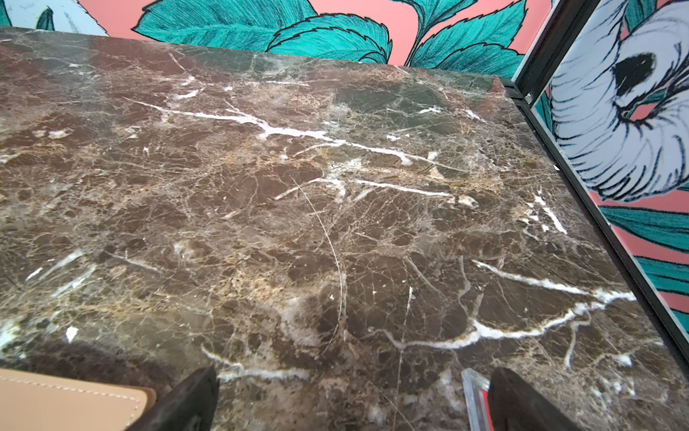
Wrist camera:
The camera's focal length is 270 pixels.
Q1. What's the distance from my viewpoint to the point at (376, 3)?
1. 572 millimeters 2. 349 millimeters 3. 938 millimeters
A1. 2

Q2. What's the distance from my viewpoint to the point at (36, 266)?
1. 77 millimeters 2. 168 millimeters
A2. 2

Q3. What's the distance from my viewpoint to the point at (458, 218)?
1. 460 millimeters 2. 101 millimeters 3. 216 millimeters 4. 979 millimeters
A3. 3

Q4. What's the distance from my viewpoint to the point at (323, 333)?
1. 157 millimeters 2. 289 millimeters
A4. 1

Q5. What's the distance from my viewpoint to the point at (333, 164)?
1. 551 millimeters 2. 365 millimeters 3. 242 millimeters 4. 832 millimeters
A5. 3

Q6. What's the distance from my viewpoint to the point at (665, 214)?
1. 163 millimeters 2. 352 millimeters 3. 240 millimeters 4. 518 millimeters
A6. 3

Q7. Quick sanity check: the point at (37, 322) more than 360 millimeters out from the camera?
1. No 2. Yes
A7. 1

Q8. distance the point at (458, 218) and the point at (665, 214)
1. 63 millimeters 2. 112 millimeters 3. 201 millimeters
A8. 3

